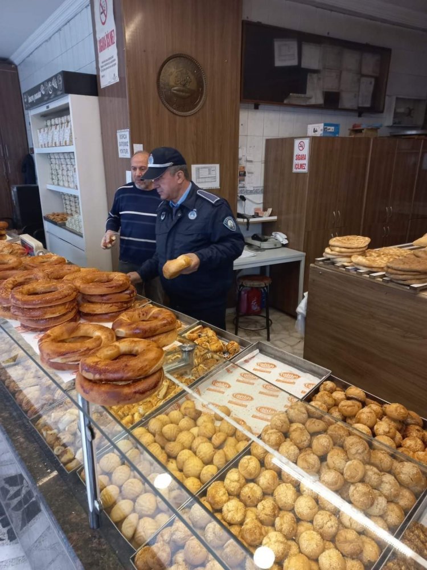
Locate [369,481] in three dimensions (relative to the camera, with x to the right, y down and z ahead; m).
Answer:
(0.39, 0.49, 0.96)

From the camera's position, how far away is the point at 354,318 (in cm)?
278

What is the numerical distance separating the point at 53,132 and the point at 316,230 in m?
3.30

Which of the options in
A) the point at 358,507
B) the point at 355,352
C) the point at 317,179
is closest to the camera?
the point at 358,507

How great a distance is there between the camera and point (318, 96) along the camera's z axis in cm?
486

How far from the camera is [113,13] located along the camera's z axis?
10.8 feet

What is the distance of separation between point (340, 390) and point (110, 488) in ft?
2.80

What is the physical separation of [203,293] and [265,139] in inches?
119

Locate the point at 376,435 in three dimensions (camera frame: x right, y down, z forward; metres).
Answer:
(0.50, 0.46, 1.18)

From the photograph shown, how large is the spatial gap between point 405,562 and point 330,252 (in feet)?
7.86

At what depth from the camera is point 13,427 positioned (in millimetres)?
1406

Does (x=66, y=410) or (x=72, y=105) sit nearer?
(x=66, y=410)

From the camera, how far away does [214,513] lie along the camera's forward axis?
927 mm

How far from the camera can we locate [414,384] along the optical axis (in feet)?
7.99

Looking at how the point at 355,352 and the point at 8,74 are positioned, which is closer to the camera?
the point at 355,352

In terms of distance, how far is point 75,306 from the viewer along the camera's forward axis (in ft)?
4.54

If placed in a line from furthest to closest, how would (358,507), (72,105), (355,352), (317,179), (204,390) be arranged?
(317,179), (72,105), (355,352), (204,390), (358,507)

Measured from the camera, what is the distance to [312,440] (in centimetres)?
109

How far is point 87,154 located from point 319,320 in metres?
2.80

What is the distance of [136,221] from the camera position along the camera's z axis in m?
3.18

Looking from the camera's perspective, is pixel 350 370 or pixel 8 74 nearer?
pixel 350 370

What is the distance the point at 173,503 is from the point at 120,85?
3.48m

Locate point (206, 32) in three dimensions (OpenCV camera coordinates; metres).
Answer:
(-0.06, -2.36, 3.58)
